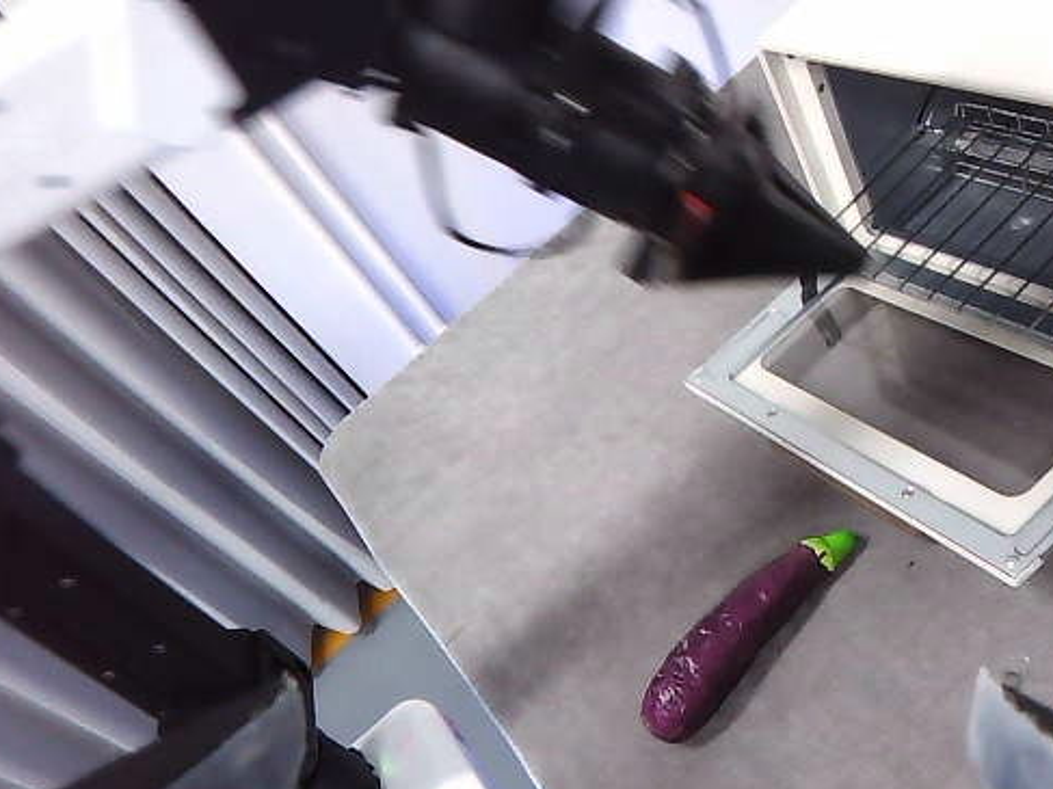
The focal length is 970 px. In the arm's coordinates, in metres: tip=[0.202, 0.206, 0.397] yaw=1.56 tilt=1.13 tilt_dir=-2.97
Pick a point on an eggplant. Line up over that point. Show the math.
Eggplant: at (738, 632)
Where the gripper would land: below the image
Error right in the image ≈ -0.078 m
Error up in the image ≈ 0.251 m
Image right, in the arm's axes = (cos(yaw), sin(yaw)) = (cos(1.56), sin(1.56)) = (0.011, 1.000)
Image up, in the arm's axes = (-sin(yaw), cos(yaw)) = (-1.000, 0.011)
Move = error right * image right + error up * image up = -0.078 * (0.011, 1.000) + 0.251 * (-1.000, 0.011) = (-0.252, -0.075) m
Target = tip + move = (0.202, 0.206) + (-0.252, -0.075) = (-0.050, 0.131) m
Length of the move = sqrt((-0.252)^2 + (-0.075)^2) = 0.263 m
Lined up to begin with (within 0.02 m)? 0.263 >= 0.02, so no
